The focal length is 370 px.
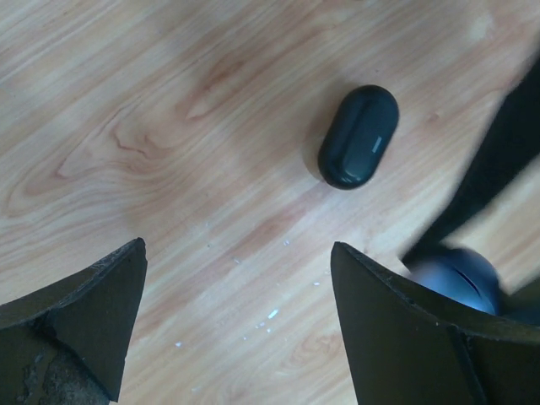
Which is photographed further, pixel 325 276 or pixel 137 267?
pixel 325 276

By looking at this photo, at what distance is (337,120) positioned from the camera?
0.23 metres

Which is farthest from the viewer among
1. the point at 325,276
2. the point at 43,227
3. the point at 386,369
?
the point at 325,276

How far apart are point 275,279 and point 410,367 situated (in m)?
0.18

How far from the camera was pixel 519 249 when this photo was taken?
12.13 inches

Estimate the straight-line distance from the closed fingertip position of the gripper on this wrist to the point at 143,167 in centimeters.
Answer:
10.3

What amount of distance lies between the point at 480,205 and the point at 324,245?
154 millimetres

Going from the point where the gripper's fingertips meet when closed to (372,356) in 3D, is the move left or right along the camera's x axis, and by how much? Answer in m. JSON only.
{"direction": "right", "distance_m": 0.042}

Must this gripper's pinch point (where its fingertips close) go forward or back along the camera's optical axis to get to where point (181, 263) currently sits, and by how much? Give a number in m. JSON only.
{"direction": "forward", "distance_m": 0.089}

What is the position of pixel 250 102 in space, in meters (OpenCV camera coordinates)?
(-0.013, -0.062, 0.227)

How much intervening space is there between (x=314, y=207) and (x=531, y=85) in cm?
17.3

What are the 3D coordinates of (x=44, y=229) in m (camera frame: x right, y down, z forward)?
(-0.137, 0.017, 0.211)

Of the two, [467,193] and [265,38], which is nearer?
[467,193]

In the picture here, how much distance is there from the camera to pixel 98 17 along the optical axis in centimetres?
19.5

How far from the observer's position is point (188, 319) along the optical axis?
0.25m

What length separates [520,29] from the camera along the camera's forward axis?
26.4 centimetres

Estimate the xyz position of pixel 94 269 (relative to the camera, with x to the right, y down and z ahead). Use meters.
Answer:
(-0.052, 0.020, 0.103)

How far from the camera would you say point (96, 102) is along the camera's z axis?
0.668 ft

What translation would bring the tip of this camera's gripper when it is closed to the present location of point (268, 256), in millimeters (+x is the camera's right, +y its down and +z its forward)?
(12, 18, 104)

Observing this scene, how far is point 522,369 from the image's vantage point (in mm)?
54

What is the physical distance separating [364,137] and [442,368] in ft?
0.56

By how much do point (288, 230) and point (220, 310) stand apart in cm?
7.4

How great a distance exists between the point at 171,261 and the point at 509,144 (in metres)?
0.20

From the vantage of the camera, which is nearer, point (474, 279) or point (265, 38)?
point (474, 279)

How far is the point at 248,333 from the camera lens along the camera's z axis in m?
0.26

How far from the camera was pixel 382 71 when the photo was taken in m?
0.24

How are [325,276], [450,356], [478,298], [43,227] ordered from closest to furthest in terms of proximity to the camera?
1. [450,356]
2. [478,298]
3. [43,227]
4. [325,276]
